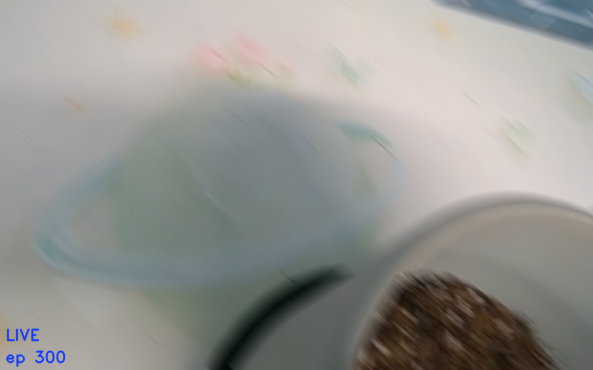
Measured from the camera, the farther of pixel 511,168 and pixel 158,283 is pixel 511,168.
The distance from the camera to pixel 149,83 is 30.2 cm.
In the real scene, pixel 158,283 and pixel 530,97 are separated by 43.0 cm, point to point.
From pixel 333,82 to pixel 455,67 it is 15.4 cm.
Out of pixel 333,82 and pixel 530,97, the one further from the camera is pixel 530,97.
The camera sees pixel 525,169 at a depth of 40.9 cm.
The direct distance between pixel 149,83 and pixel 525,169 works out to 36.2 cm.
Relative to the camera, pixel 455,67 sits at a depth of 43.0 cm.
